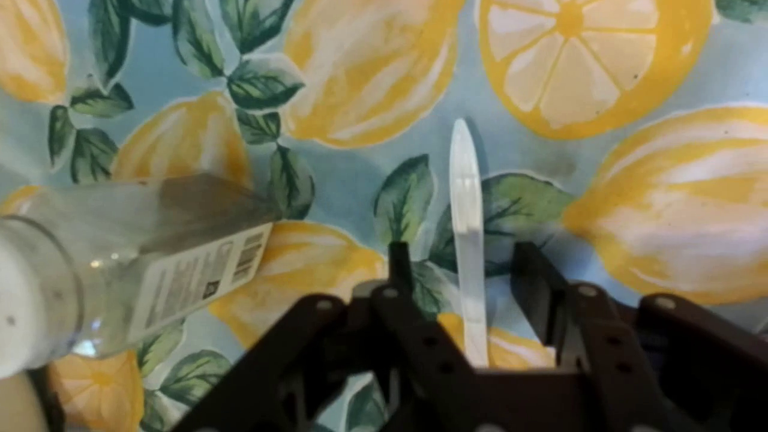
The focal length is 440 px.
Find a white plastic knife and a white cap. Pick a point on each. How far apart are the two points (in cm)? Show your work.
White plastic knife: at (468, 222), depth ≈ 16.6 cm
White cap: at (20, 300), depth ≈ 10.4 cm
Gap across the image ≈ 11.8 cm
Depth gap = 16.6 − 10.4 = 6.2 cm
Total distance = √(gap across the image² + depth gap²) = √(11.8² + 6.2²) = 13.3 cm
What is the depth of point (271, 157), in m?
0.190
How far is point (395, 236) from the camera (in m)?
0.178
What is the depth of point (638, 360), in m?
0.090
